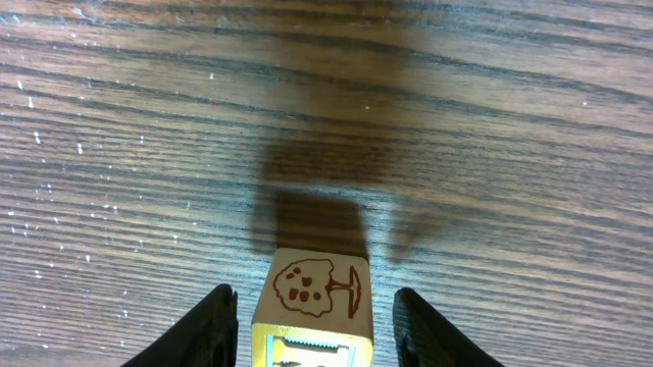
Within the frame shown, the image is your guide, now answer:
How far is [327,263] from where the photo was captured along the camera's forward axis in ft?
0.327

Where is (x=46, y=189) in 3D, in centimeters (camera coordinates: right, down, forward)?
(-9.0, 0.2, 10.6)

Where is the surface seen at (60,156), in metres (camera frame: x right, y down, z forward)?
(-0.080, -0.008, 0.100)

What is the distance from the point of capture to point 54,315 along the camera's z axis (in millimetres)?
132

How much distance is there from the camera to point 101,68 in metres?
0.087

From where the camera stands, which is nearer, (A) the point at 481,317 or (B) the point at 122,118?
(B) the point at 122,118

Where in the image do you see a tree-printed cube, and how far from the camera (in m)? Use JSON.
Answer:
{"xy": [311, 291], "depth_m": 0.085}

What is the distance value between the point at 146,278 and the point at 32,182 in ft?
0.156

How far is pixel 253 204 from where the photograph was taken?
10.2 centimetres

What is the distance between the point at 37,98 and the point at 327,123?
82 millimetres

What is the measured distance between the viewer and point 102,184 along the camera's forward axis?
103 mm

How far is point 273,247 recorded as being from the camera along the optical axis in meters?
0.108

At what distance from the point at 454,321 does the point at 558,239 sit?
0.144ft

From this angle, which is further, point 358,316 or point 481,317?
point 481,317

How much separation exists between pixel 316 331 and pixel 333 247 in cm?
3.4

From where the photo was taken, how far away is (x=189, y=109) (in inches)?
3.55

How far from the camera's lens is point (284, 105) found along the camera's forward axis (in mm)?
88
